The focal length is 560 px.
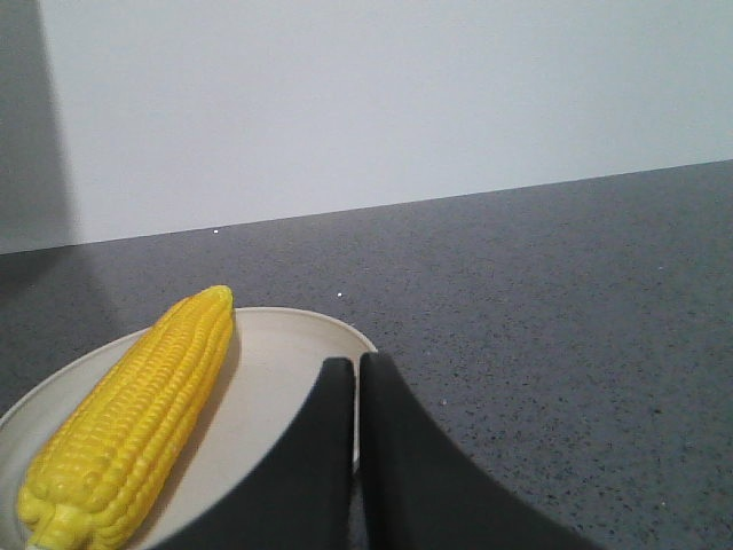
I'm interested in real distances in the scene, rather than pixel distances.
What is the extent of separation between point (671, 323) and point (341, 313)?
201mm

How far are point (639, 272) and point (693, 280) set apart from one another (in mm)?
33

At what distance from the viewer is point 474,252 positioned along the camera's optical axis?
1.530ft

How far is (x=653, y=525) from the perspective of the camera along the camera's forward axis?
0.681 feet

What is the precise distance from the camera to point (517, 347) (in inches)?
12.88

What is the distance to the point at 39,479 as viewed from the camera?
21.6 cm

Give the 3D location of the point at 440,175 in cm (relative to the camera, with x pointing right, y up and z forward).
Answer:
(9.7, 7.3, 63.4)

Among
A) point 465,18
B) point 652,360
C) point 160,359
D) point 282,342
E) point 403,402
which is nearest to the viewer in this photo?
point 403,402

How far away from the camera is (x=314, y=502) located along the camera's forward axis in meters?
0.06

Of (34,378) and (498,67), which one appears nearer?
(34,378)

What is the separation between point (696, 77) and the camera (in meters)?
0.61

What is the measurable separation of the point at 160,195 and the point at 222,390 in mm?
378

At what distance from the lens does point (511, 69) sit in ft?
1.96

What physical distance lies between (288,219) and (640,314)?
35.1 centimetres

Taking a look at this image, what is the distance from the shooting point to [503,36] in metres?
0.59

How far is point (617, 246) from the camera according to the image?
1.468ft

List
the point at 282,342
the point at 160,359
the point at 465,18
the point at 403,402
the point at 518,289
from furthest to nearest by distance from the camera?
the point at 465,18
the point at 518,289
the point at 282,342
the point at 160,359
the point at 403,402

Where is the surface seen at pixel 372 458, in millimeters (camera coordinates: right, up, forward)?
(3, -31, 82)

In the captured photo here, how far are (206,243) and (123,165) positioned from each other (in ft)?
0.51

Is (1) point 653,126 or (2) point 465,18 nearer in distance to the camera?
(2) point 465,18

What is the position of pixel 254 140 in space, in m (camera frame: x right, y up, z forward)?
(-0.106, 0.109, 0.614)

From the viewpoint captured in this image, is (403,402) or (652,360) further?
(652,360)

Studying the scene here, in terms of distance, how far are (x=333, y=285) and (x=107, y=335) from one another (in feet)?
0.54
